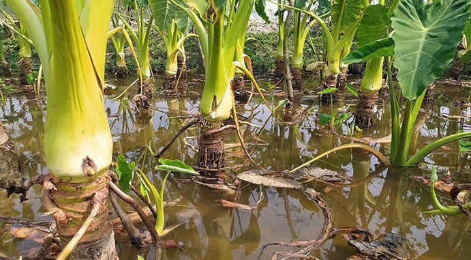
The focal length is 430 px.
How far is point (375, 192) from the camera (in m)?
1.58
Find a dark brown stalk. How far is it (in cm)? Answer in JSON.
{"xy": [138, 211], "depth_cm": 112.5}
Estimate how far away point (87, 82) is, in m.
0.96
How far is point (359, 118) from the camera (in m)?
2.33
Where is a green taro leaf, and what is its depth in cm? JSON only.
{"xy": [371, 51], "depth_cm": 156.8}
